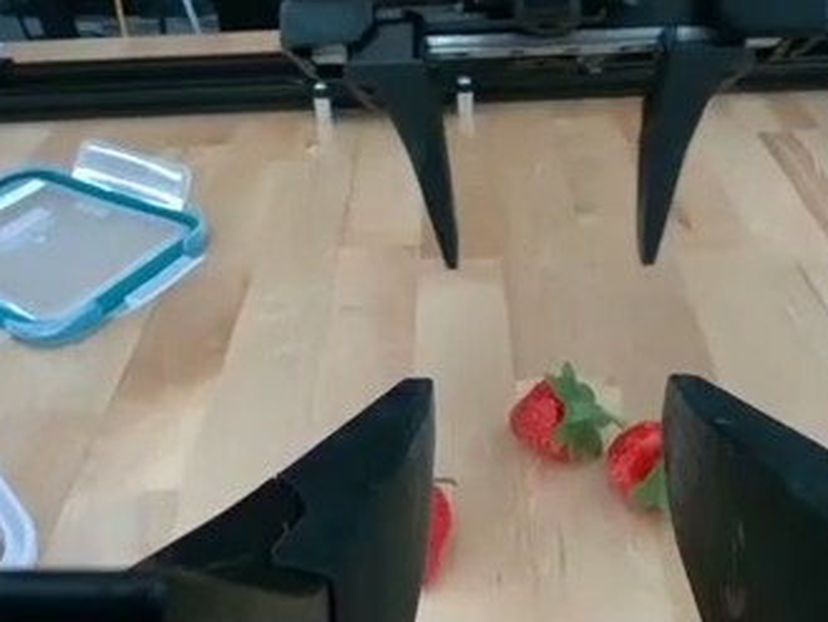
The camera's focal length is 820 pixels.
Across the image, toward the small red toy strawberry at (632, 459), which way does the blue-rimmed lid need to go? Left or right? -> right
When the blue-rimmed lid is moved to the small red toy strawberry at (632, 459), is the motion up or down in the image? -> down
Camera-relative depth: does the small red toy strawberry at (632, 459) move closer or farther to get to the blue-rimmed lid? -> farther
